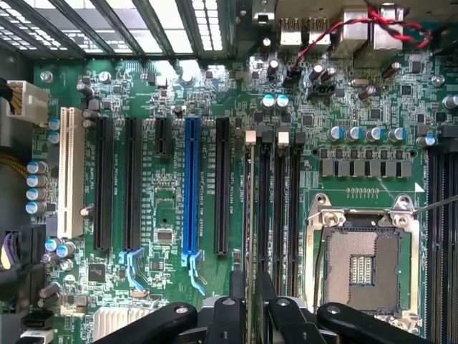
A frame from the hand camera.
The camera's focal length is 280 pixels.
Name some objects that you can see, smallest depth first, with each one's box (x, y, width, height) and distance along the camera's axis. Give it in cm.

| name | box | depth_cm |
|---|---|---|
| white power connector | [3, 80, 46, 45] | 17.7 |
| green computer motherboard | [35, 52, 422, 292] | 19.1 |

